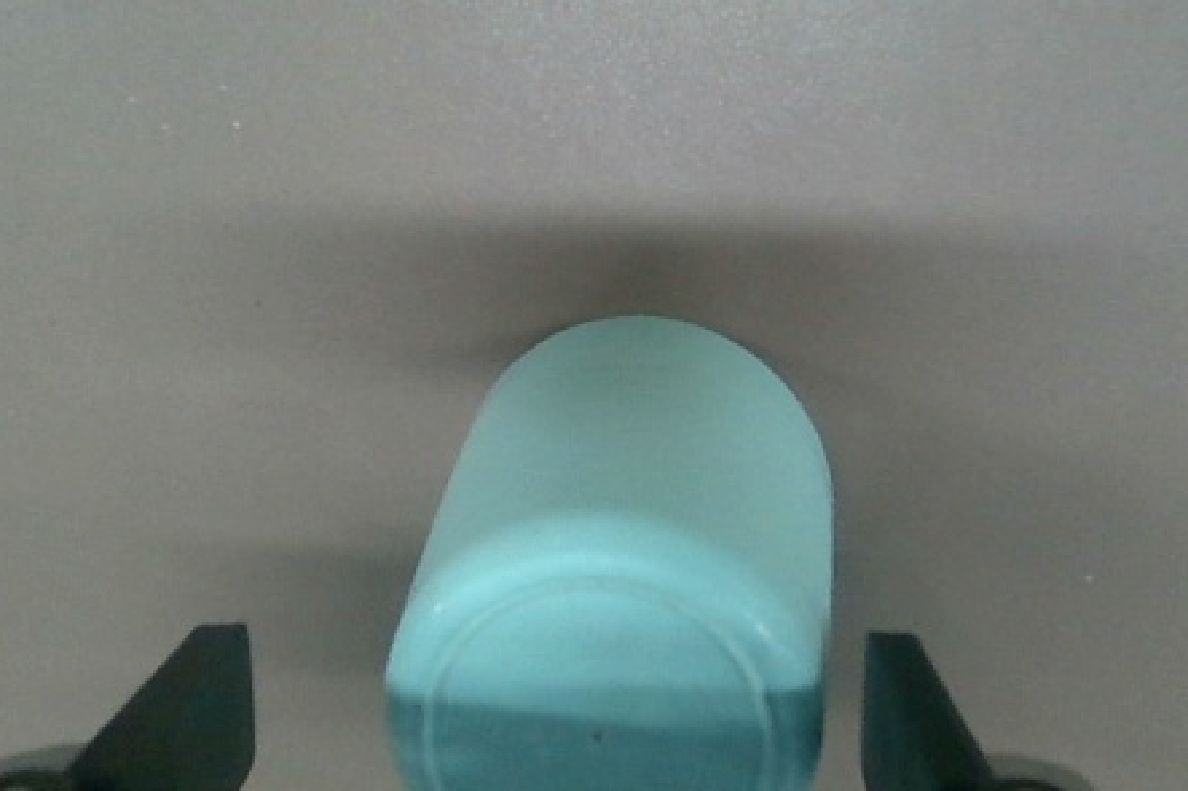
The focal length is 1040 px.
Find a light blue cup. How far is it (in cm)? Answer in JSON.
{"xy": [604, 677], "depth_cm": 12.3}
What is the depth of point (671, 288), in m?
0.203
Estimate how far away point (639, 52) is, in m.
0.197
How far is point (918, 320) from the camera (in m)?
0.200
